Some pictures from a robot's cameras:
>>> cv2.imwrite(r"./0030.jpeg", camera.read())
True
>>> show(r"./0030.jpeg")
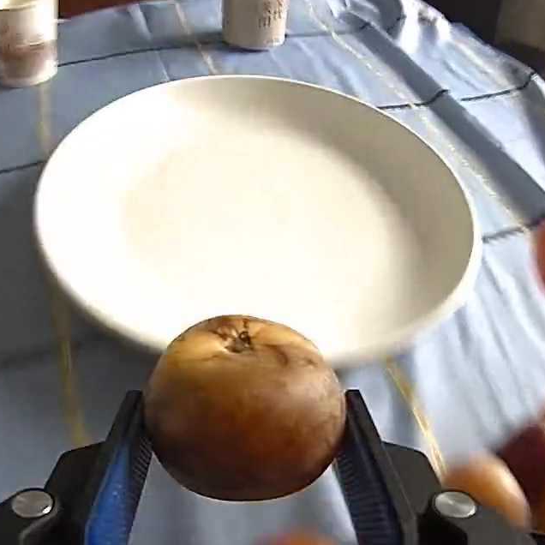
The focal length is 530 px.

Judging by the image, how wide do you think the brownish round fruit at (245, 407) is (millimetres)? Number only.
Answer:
42
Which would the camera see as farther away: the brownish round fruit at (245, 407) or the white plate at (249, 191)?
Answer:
white plate
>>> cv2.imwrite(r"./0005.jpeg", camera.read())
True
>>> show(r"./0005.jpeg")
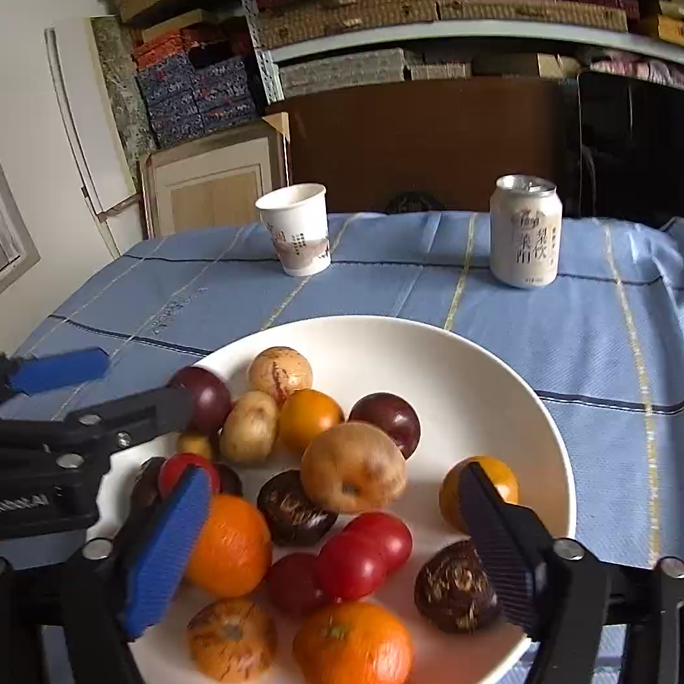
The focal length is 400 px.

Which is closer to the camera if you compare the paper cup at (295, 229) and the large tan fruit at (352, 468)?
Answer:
large tan fruit
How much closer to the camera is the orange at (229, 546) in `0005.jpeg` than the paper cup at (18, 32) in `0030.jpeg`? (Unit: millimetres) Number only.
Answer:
245
